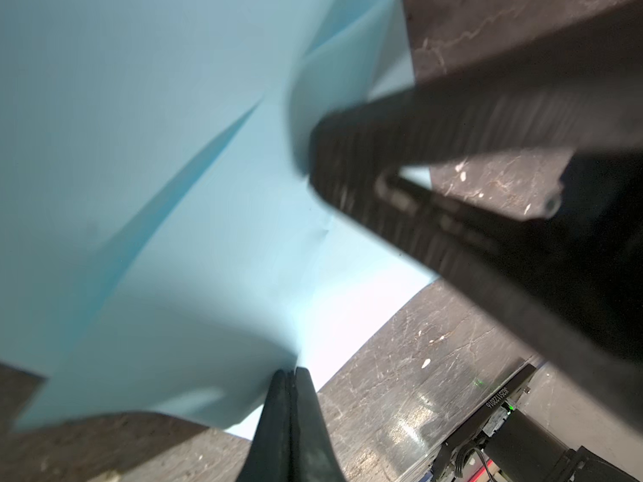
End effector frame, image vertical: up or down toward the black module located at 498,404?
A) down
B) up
A) down
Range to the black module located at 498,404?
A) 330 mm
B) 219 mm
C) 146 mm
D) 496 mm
A) 330 mm
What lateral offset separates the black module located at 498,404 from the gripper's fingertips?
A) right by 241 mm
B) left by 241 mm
A) right by 241 mm
